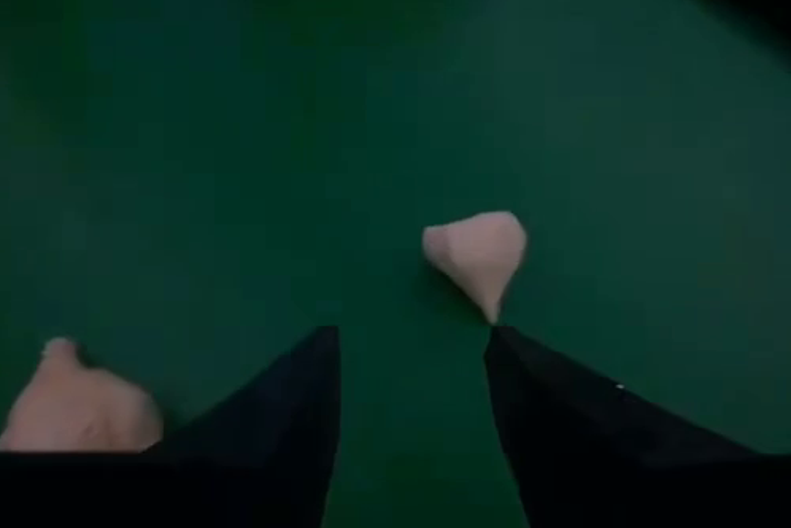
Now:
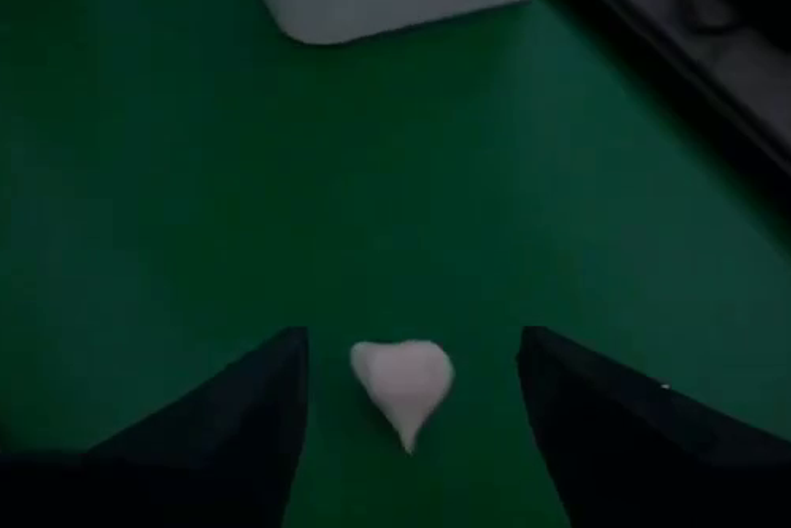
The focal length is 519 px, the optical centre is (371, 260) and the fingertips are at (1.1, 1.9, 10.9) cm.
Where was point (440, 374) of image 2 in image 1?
[515, 242]
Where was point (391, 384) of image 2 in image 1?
[468, 257]
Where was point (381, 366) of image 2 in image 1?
[458, 242]
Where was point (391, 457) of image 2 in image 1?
[477, 329]
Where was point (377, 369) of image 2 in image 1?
[454, 245]
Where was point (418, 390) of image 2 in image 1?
[495, 260]
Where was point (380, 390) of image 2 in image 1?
[458, 264]
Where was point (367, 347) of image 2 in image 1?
[439, 228]
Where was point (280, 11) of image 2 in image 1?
out of view
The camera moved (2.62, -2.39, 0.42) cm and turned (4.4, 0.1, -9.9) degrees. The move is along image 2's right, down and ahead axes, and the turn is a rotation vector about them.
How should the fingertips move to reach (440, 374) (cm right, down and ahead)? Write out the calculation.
Same point in image 1: (515, 242)
Lens distortion: small
With the camera's turn undone = (515, 242) rotated by (-4.4, -0.1, 9.9) degrees = (512, 307)
Parallax in x = 512 - 440 = 72 px
Pixels from centre = 512 - 371 = 141 px
Depth = (focal length * move right - pixels from centre * move ahead) / parallax = (519 * 2.62 - 141 * 0.42) / 72 = (1359.78 - 59.22) / 72 = 1300.56 / 72 = 18.1 cm
Right of the camera = (x - centre x) * depth / focal length = (440 - 371) * 18.1 / 519 = 2.4 cm
Down from the camera = (y - centre y) * depth / focal length = (374 - 260) * 18.1 / 519 = 4.0 cm
Offset = (right, down, depth) - fingertips = (2.4, 4.0, 18.1) - (1.1, 1.9, 10.9) = (1.3, 2.1, 7.2) cm
Between the fingers? no
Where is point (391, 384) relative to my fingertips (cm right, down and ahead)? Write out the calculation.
Same point in image 1: (468, 257)
Lens distortion: small
With the camera's turn undone = (468, 257) rotated by (-4.4, -0.1, 9.9) degrees = (463, 313)
Parallax in x = 463 - 391 = 72 px
Pixels from centre = 463 - 371 = 92 px
Depth = (focal length * move right - pixels from centre * move ahead) / parallax = (519 * 2.62 - 92 * 0.42) / 72 = (1359.78 - 38.64) / 72 = 1321.14 / 72 = 18.3 cm
Right of the camera = (x - centre x) * depth / focal length = (391 - 371) * 18.3 / 519 = 0.7 cm
Down from the camera = (y - centre y) * depth / focal length = (384 - 260) * 18.3 / 519 = 4.4 cm
Offset = (right, down, depth) - fingertips = (0.7, 4.4, 18.3) - (1.1, 1.9, 10.9) = (-0.4, 2.5, 7.4) cm
Between the fingers? no
